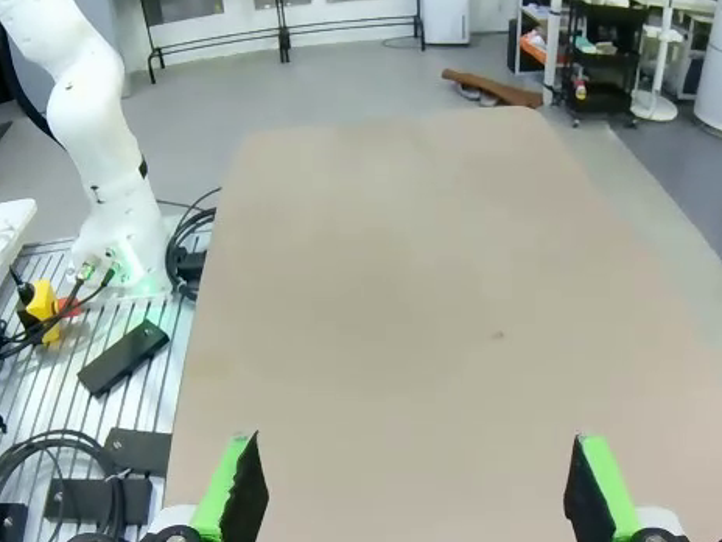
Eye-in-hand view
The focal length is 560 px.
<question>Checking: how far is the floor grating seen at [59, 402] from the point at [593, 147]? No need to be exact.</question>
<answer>2.66 m</answer>
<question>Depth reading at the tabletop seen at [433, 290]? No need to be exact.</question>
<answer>0.67 m</answer>
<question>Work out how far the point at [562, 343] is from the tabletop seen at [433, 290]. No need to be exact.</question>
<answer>0.17 m</answer>
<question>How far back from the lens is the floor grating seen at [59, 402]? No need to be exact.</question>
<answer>0.76 m</answer>
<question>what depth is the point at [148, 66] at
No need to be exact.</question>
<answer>3.98 m</answer>
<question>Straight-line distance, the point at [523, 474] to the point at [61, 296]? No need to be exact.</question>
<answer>0.85 m</answer>
